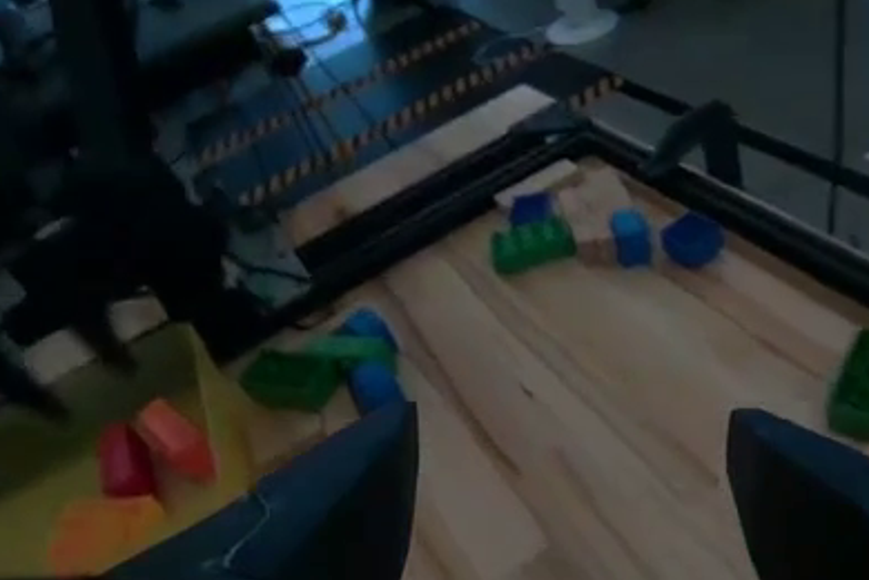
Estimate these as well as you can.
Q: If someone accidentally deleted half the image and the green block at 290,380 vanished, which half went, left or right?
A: left
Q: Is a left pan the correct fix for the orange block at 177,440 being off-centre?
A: yes
